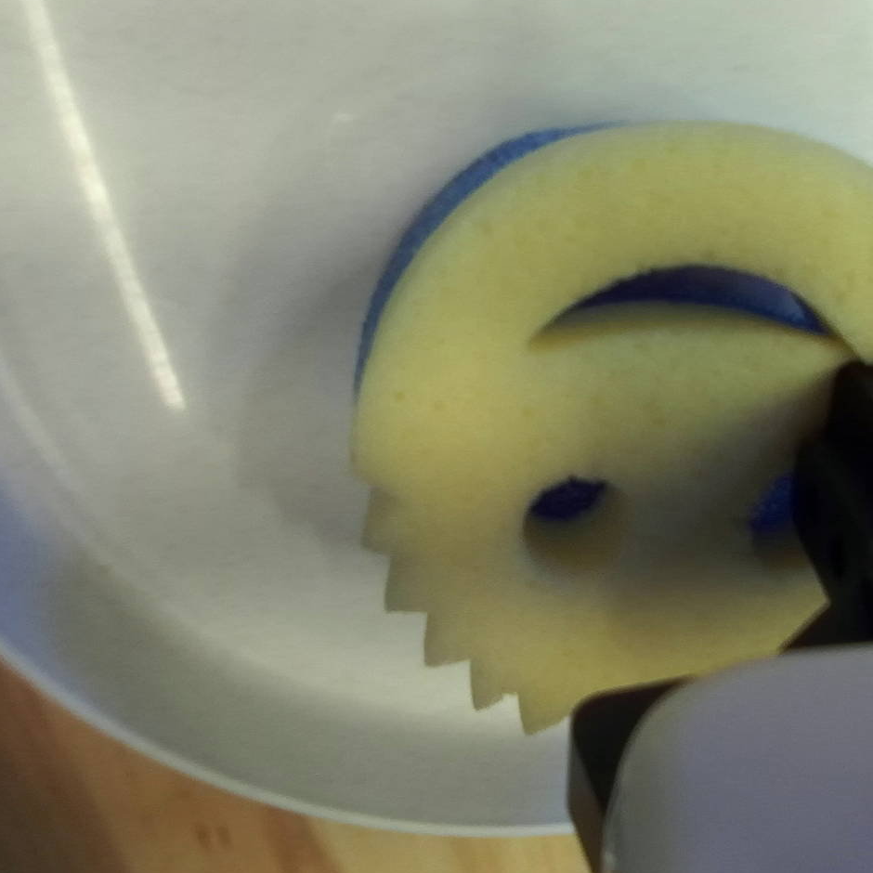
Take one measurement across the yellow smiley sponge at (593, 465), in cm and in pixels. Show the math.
True size ≈ 9.7 cm
Endpoints: (469, 666), (799, 136)
Size in pixels = √((799 - 469)² + (666 - 136)²) = 624 px
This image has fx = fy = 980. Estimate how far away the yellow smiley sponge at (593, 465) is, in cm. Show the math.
Depth = focal length · true size / size in pixels = 980 · 9.7 / 624 = 15.2 cm
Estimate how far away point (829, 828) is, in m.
0.07
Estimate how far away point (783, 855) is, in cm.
6.5
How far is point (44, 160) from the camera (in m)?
0.15
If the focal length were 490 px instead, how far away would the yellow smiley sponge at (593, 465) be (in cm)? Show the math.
Depth = focal length · true size / size in pixels = 490 · 9.7 / 624 = 7.6 cm
